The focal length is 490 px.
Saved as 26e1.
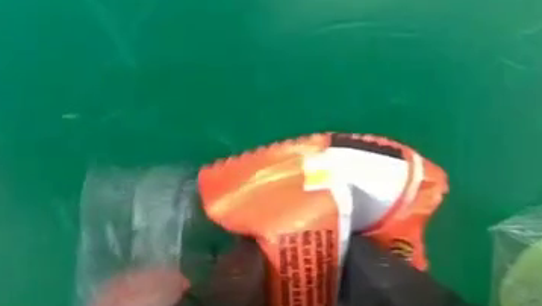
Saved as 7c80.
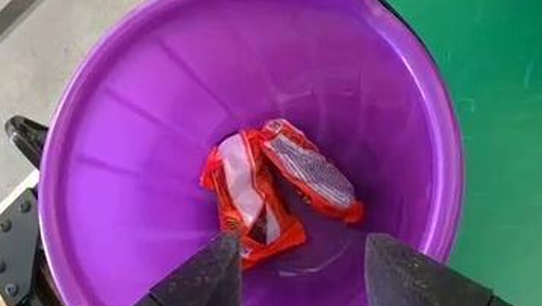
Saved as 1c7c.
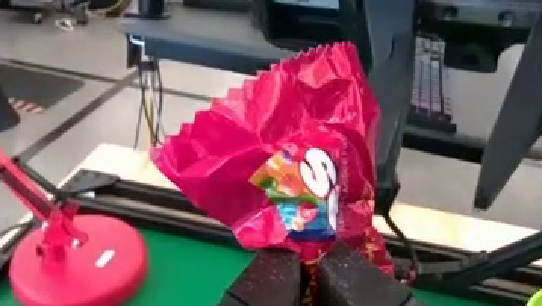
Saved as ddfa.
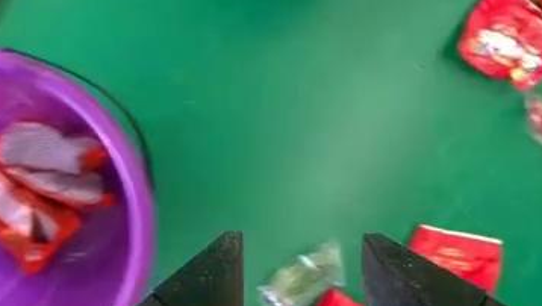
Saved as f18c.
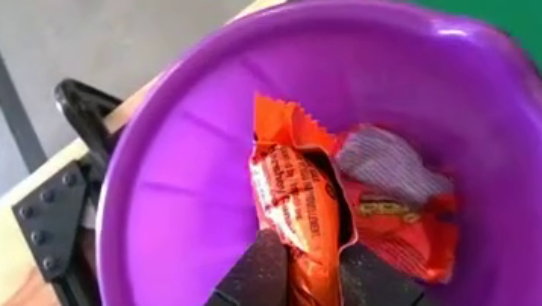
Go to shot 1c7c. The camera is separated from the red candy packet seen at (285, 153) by eleven centimetres.
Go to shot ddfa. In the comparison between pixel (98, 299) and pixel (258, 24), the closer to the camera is pixel (98, 299).
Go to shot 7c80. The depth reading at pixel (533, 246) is twenty-seven centimetres.
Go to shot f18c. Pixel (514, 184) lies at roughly eighteen centimetres from the camera.
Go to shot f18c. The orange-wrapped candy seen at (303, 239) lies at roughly nine centimetres from the camera.
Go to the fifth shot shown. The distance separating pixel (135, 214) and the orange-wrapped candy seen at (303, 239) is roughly eleven centimetres.
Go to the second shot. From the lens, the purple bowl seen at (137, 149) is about twenty-five centimetres away.
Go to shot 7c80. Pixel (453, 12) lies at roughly thirty-one centimetres from the camera.
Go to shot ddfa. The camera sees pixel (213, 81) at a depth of thirty-six centimetres.
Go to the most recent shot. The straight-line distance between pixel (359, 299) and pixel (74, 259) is twenty-eight centimetres.
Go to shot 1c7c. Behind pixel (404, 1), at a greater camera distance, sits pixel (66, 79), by two hundred eighty-five centimetres.
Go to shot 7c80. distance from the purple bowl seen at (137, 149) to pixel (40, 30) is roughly one hundred forty-two centimetres
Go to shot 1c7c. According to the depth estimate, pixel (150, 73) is one hundred three centimetres from the camera.
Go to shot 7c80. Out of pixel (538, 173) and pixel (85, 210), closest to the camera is pixel (85, 210).
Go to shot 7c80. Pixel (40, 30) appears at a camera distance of one hundred forty-seven centimetres.
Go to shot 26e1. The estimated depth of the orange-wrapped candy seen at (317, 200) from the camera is nine centimetres.
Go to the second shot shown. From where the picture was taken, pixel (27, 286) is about thirty-two centimetres away.
